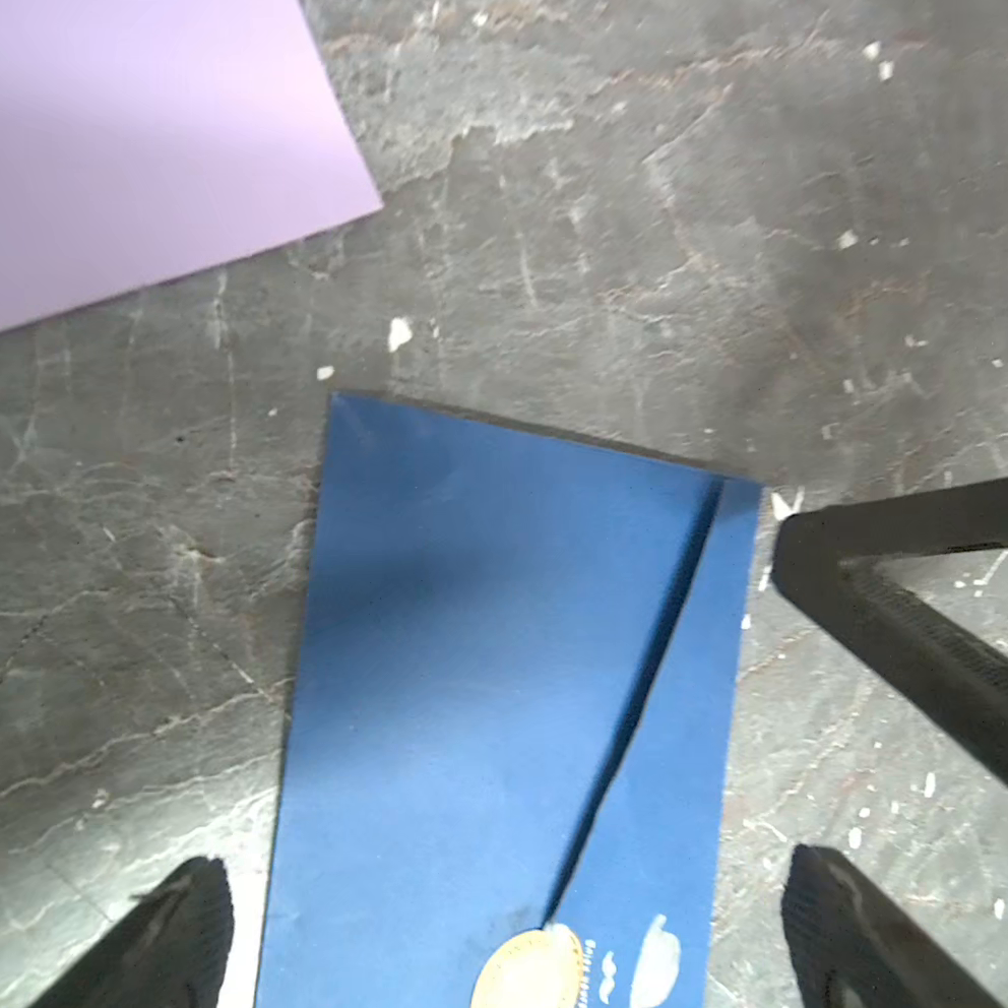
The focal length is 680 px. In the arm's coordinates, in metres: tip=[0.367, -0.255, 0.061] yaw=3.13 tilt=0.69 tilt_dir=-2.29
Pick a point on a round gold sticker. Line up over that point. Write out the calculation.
Round gold sticker: at (522, 995)
Going straight down, the gripper lands at: (405, 797)
Offset right in the picture ≈ 0.028 m
Offset up in the picture ≈ -0.045 m
Picture right, in the arm's axes = (cos(yaw), sin(yaw)) = (cos(3.13), sin(3.13)) = (-1.000, 0.012)
Picture up, in the arm's axes = (-sin(yaw), cos(yaw)) = (-0.012, -1.000)
Move = offset right * picture right + offset up * picture up = 0.028 * (-1.000, 0.012) + (-0.045) * (-0.012, -1.000) = (-0.027, 0.045) m
New position = tip + move = (0.367, -0.255) + (-0.027, 0.045) = (0.340, -0.210) m
Distance to move = sqrt((-0.027)^2 + 0.045^2) = 0.052 m
Lined up to begin with (within 0.02 m)? 0.052 >= 0.02, so no
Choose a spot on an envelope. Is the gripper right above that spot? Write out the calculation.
Envelope: at (528, 572)
Going straight down, the gripper lands at: (405, 797)
Offset right in the picture ≈ 0.028 m
Offset up in the picture ≈ 0.041 m
Picture right, in the arm's axes = (cos(yaw), sin(yaw)) = (cos(3.13), sin(3.13)) = (-1.000, 0.012)
Picture up, in the arm's axes = (-sin(yaw), cos(yaw)) = (-0.012, -1.000)
Move = offset right * picture right + offset up * picture up = 0.028 * (-1.000, 0.012) + 0.041 * (-0.012, -1.000) = (-0.028, -0.041) m
New position = tip + move = (0.367, -0.255) + (-0.028, -0.041) = (0.339, -0.296) m
Distance to move = sqrt((-0.028)^2 + (-0.041)^2) = 0.050 m
Lined up (within 0.02 m)? 0.050 >= 0.02, so no
